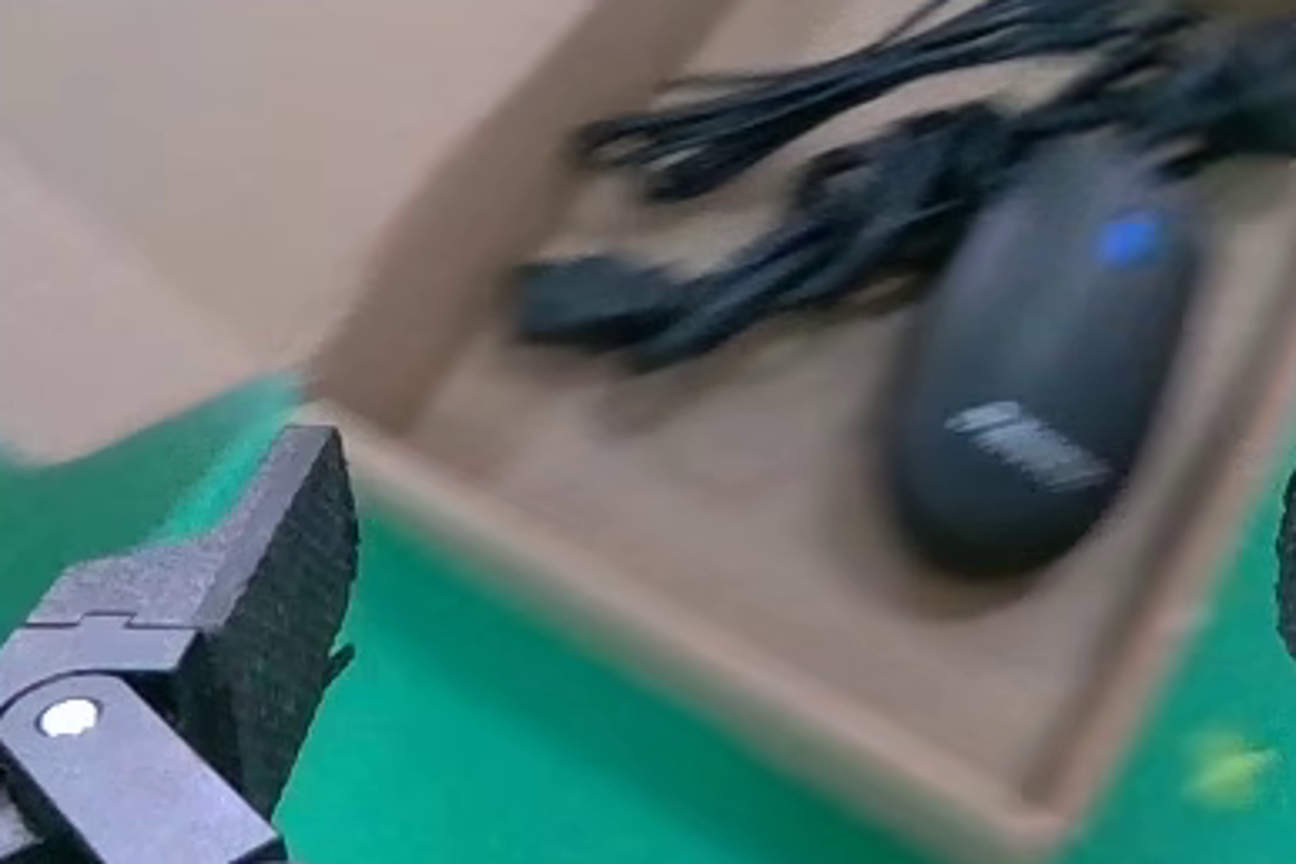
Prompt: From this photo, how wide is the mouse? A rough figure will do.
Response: 5 cm

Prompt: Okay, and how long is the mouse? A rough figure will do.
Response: 10 cm

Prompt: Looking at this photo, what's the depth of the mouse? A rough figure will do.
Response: 31 cm

